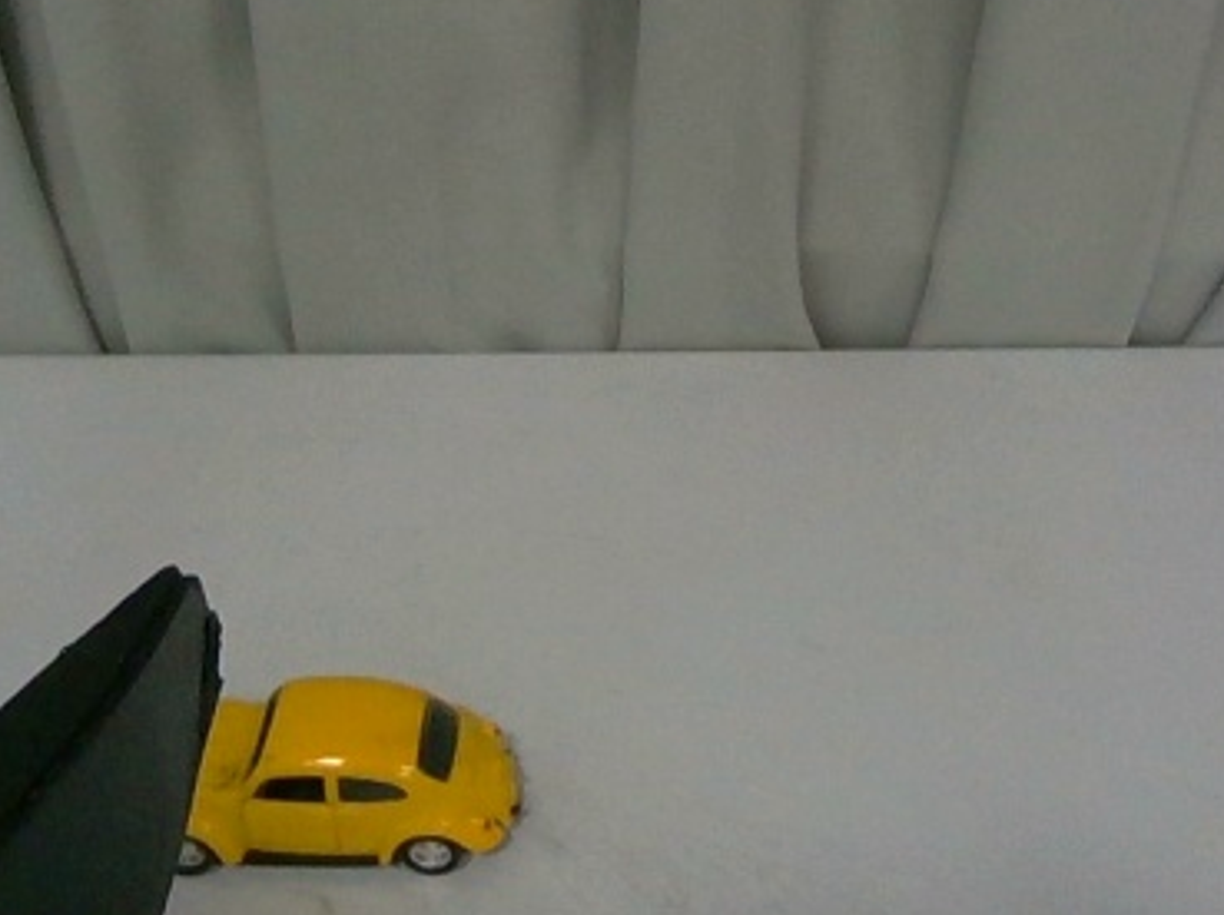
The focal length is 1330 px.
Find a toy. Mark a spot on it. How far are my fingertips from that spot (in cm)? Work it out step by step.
Where the fingertips would meet: at (682, 577), depth: about 10.0 cm
Toy: at (349, 774), depth: about 35.8 cm
Forward = object depth - fingertip depth = 35.8 - 10.0 = 25.8 cm
Right of the fingertips: about -7.0 cm
Down from the fingertips: about 11.2 cm
Straight-line distance = sqrt(forward^2 + right^2 + down^2) = sqrt(25.8^2 + (-7.0)^2 + 11.2^2) = 29.0 cm
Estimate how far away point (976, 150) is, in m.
0.511
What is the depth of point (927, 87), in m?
0.513
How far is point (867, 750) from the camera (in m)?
0.410
